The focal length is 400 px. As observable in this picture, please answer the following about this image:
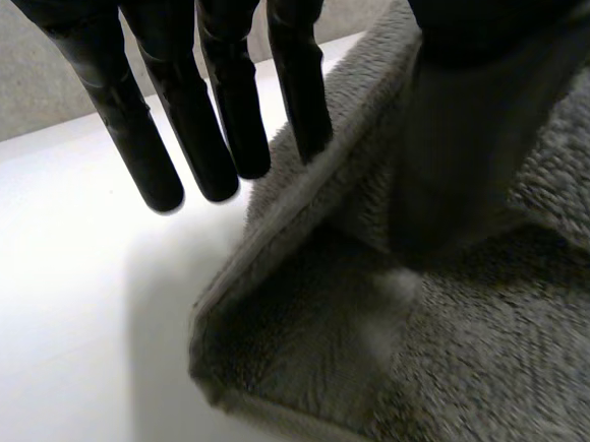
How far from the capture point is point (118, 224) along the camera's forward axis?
32.7 cm

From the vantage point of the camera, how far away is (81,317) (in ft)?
0.822

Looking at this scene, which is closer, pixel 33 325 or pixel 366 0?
pixel 33 325

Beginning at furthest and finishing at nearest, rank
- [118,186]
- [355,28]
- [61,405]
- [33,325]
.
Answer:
[355,28] > [118,186] > [33,325] > [61,405]

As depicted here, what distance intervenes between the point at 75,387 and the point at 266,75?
482 millimetres

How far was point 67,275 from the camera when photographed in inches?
11.19

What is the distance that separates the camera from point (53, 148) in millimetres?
493

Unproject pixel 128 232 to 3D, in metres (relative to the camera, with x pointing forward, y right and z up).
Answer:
(0.316, -0.132, -0.009)

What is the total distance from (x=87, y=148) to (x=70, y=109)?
0.177 meters

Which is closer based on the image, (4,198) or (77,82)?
(4,198)

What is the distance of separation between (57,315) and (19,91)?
0.463 m

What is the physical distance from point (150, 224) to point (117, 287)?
6.8cm

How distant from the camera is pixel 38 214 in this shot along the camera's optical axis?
355 mm

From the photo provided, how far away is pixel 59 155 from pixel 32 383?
0.329 m

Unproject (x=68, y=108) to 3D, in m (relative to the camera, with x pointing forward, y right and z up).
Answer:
(0.594, -0.339, 0.169)

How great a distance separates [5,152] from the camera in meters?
0.518

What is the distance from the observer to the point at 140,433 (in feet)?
0.614

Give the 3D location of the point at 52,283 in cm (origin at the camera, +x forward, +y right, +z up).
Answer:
(28.0, -17.2, -4.5)

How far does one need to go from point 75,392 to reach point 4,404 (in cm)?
3.8

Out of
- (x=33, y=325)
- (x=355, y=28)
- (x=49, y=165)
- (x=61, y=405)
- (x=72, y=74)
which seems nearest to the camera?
(x=61, y=405)

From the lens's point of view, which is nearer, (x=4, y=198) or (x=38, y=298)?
(x=38, y=298)

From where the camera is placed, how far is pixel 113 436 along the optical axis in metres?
0.187

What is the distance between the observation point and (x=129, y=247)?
0.984 feet
